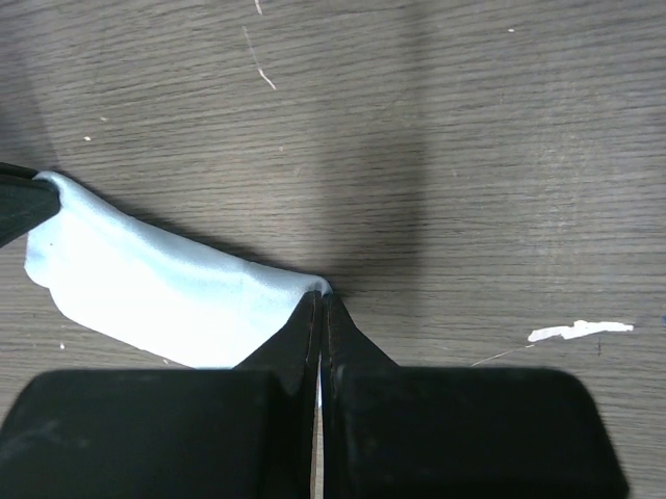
- I want to know how far the surface at (445, 96) is from the camera. I need it in inches.
- Looks like 5 inches.
- How far away does the surface at (61, 250) sit from the point where this was shot? I need it in inches.
- Estimated at 7 inches.
- What's the distance from my viewpoint to the surface at (186, 159)? I need it in inches.
- I'd estimate 6 inches.
- Quick one: depth of the surface at (623, 326)? I need it in inches.
- Close to 5 inches.
- does the surface at (652, 146) exceed 7.5 inches in distance from the camera
Reply YES or NO.
- NO
- So how far away from us is the surface at (587, 345) in this picture? I need it in inches.
- It's 5 inches away.
